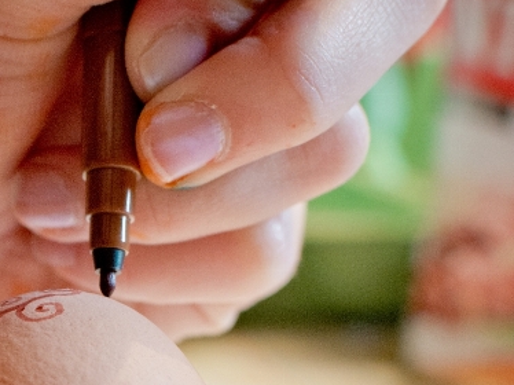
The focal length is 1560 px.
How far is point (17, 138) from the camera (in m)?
0.24
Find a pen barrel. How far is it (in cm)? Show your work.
Position in the image: (107, 124)
Endpoints: (105, 6), (110, 245)
Apparent size = √((110 − 105)² + (245 − 6)²) = 239 px
Actual size ≈ 3.3 cm
Depth = focal length × actual size ÷ apparent size = 1560 × 3.3 ÷ 239 = 21.5 cm
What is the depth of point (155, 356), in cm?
19.3
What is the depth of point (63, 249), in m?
0.27
